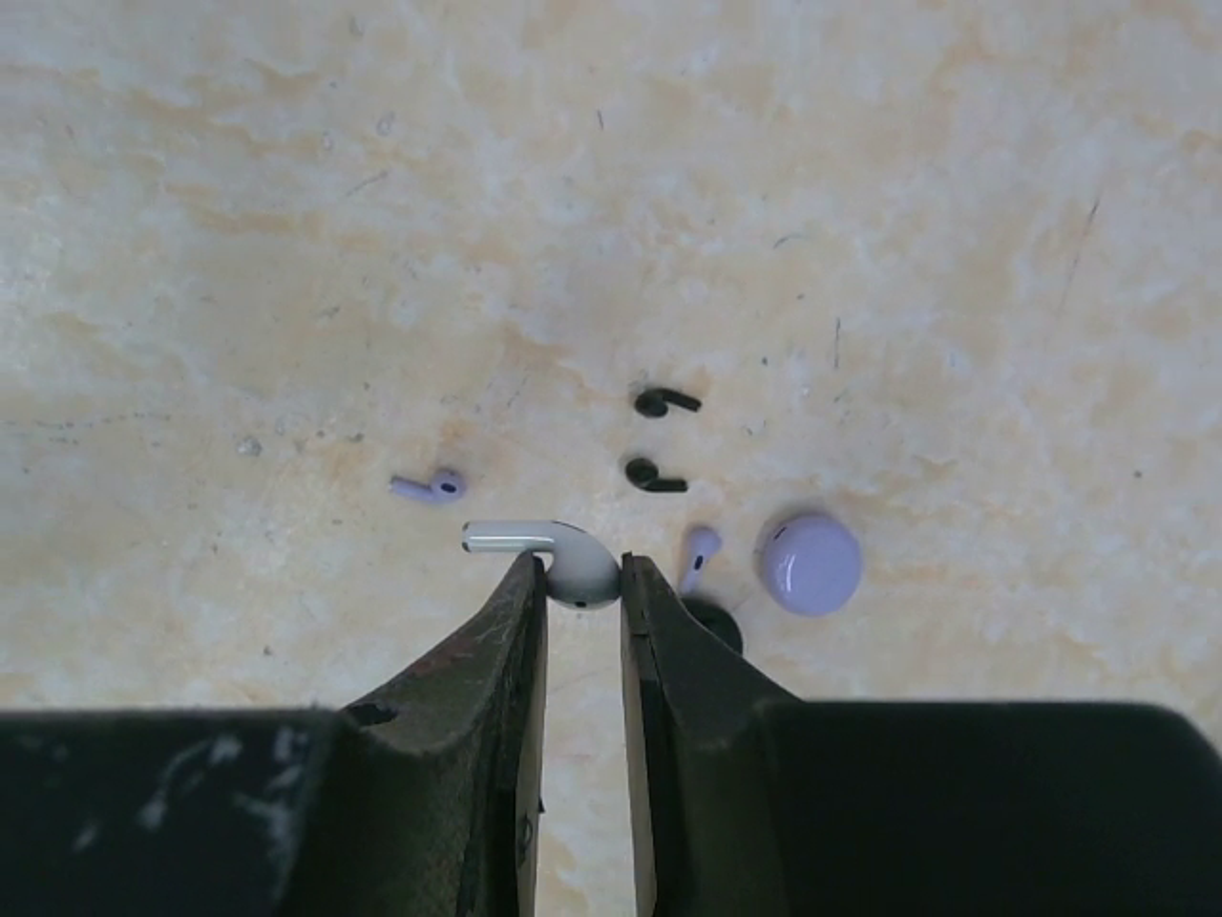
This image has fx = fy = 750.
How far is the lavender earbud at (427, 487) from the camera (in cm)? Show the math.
Physical size ≈ 3.3 cm
Endpoints: (390, 487), (464, 487)
Size in the image = 464 - 390 = 74 px
Distance = focal length × physical size / size in the image = 750 × 3.3 / 74 = 33.4 cm
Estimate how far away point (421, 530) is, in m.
0.333
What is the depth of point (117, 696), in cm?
31.5
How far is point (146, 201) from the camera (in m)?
0.293
